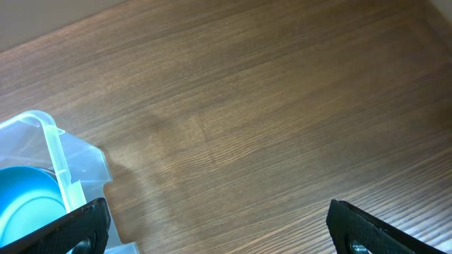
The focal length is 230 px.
Question: How far does the container at column 38, row 147 sit to either side of the jaws?
(A) 25.7 centimeters right
(B) 25.7 centimeters left
Answer: B

Question: Does the blue bowl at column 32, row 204 lie left or right of the jaws?
(A) right
(B) left
Answer: B

Question: Determine if the end effector, advanced 40 centimeters along its pointing direction, would still be short of the container at column 38, row 147.
(A) Yes
(B) No
Answer: B

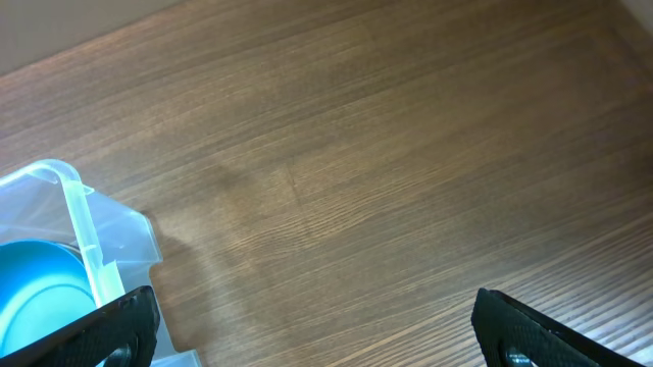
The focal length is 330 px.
Question: How far does the container at column 55, row 212 sit to either side of the jaws?
(A) 25.7 centimeters left
(B) 25.7 centimeters right
Answer: A

Question: Does the blue bowl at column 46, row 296 lie left or right of the jaws?
(A) left
(B) right
Answer: A

Question: Determine if the end effector, advanced 10 centimeters along its pointing direction, would still be short of the blue bowl.
(A) No
(B) Yes
Answer: B

